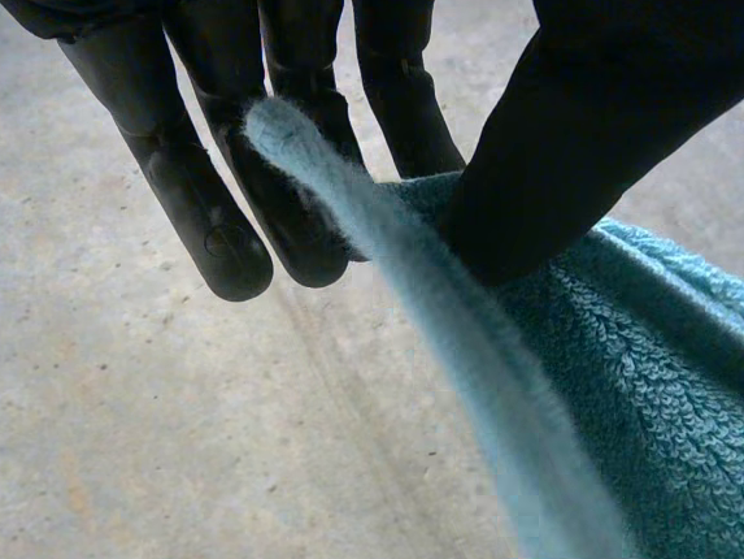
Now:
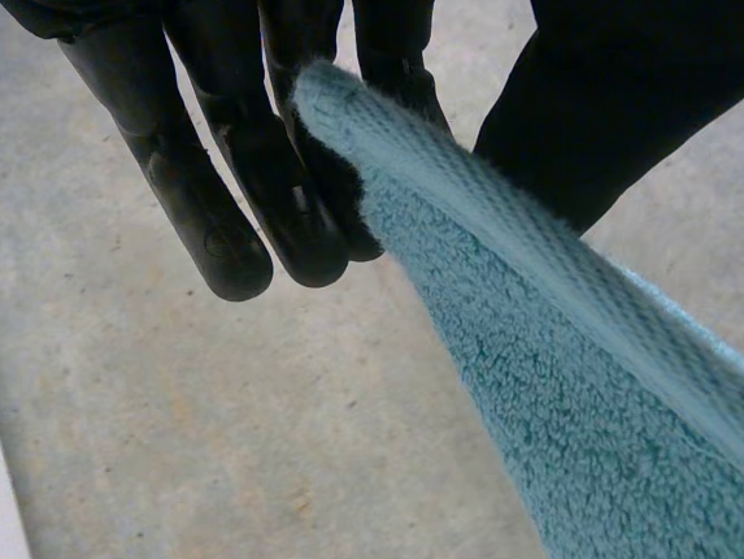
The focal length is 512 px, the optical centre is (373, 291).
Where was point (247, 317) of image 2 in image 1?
[164, 394]
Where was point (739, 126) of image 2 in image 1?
[652, 209]
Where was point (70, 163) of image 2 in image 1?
out of view
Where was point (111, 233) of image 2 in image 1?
[20, 301]
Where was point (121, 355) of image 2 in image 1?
[19, 437]
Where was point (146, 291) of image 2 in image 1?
[54, 365]
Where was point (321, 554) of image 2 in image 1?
out of view
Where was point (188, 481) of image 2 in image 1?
out of view
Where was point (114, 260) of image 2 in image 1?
[22, 331]
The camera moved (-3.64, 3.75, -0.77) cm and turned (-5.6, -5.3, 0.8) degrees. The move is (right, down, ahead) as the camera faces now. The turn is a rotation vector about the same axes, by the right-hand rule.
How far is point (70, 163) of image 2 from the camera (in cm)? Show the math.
Same point in image 1: out of view, so can't triangulate
Estimated depth ≈ 82.0 cm
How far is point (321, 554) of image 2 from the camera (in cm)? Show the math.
Same point in image 1: out of view, so can't triangulate
Estimated depth ≈ 63.4 cm
